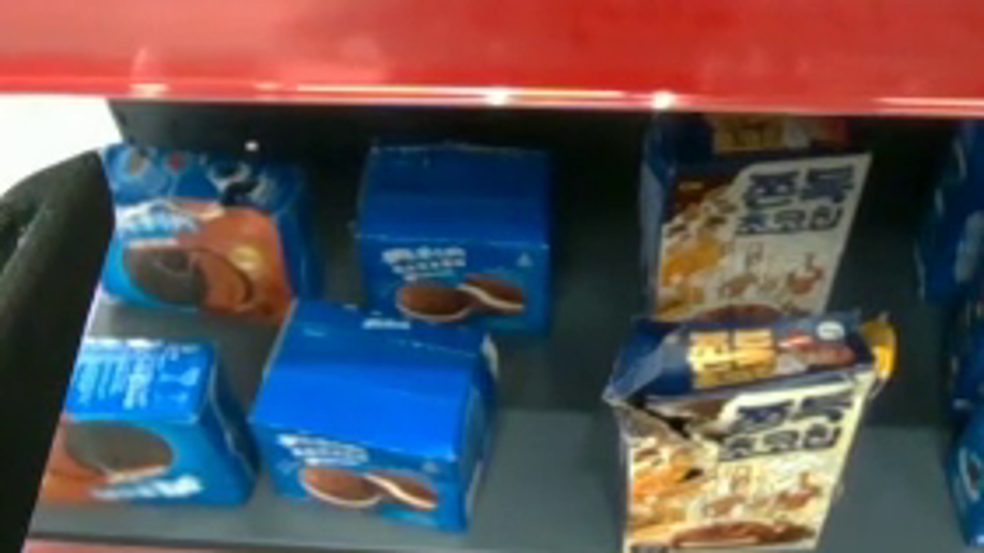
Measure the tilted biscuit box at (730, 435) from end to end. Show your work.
Physical size ≈ 10.8 cm
Opposite edges: (620, 441), (857, 430)
Apparent size = √((857 − 620)² + (441 − 430)²) = 237 px
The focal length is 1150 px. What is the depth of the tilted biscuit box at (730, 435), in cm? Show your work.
Distance = focal length × physical size ÷ apparent size = 1150 × 10.8 ÷ 237 = 52.4 cm
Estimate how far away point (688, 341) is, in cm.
50.5
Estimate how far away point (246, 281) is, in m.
0.651
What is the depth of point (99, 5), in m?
0.260
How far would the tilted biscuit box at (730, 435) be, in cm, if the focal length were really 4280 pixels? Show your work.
Distance = focal length × physical size ÷ apparent size = 4280 × 10.8 ÷ 237 = 195.0 cm
